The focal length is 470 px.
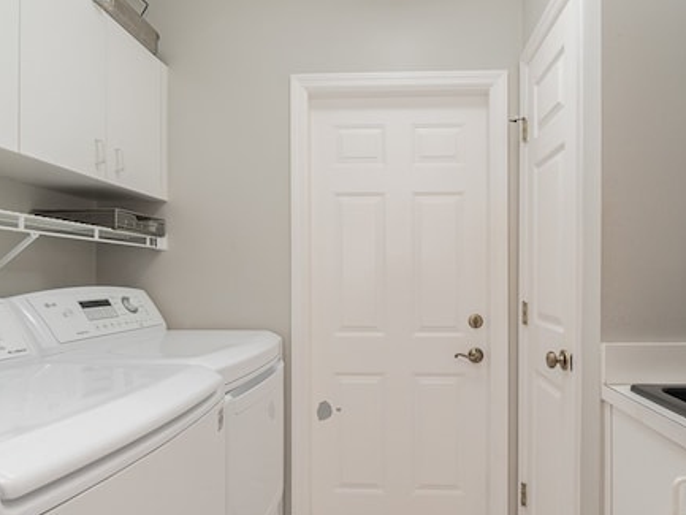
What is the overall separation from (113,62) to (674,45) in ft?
5.98

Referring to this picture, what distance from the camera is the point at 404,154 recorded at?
2.18 metres

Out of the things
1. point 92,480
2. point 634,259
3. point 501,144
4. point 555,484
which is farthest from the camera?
point 501,144

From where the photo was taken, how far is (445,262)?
211cm

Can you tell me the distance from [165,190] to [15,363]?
1.07 m

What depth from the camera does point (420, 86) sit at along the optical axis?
2105 mm

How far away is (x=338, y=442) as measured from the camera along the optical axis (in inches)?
84.0

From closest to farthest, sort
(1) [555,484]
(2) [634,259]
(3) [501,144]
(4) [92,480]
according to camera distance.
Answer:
(4) [92,480]
(2) [634,259]
(1) [555,484]
(3) [501,144]

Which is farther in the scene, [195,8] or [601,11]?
[195,8]

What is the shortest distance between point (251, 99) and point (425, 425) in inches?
66.6

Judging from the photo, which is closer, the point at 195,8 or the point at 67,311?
the point at 67,311

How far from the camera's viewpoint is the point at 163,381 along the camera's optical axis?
3.58 feet

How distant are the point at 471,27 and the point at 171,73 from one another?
137cm

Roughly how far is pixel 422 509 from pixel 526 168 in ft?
5.22

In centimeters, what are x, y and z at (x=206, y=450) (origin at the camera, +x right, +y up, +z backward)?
(-32, -46, -113)

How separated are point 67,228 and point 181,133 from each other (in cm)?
80

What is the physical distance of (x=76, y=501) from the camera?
27.8 inches

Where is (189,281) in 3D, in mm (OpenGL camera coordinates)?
(-692, -115, -2219)

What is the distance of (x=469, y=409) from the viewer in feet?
6.73

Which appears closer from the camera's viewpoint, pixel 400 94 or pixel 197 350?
pixel 197 350

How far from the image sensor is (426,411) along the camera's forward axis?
82.2 inches

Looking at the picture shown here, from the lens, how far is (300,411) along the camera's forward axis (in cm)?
208

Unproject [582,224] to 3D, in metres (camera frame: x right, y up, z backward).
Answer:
(0.71, 0.10, -1.32)
